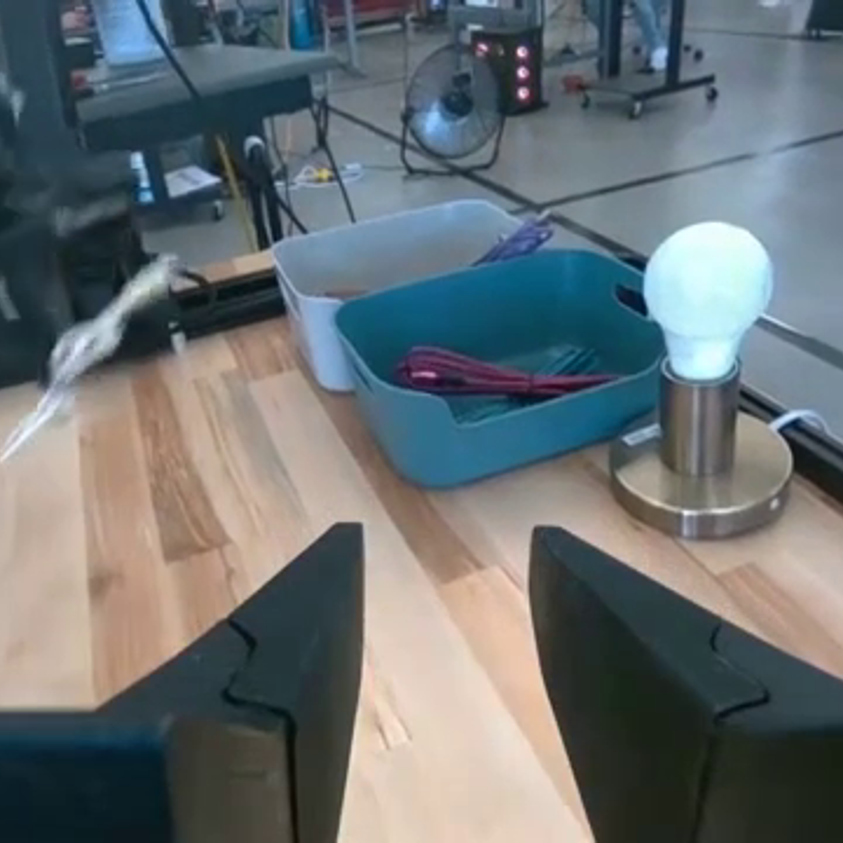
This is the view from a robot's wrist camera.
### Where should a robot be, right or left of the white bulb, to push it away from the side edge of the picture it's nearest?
Right

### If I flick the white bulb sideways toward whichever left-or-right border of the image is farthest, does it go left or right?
Left

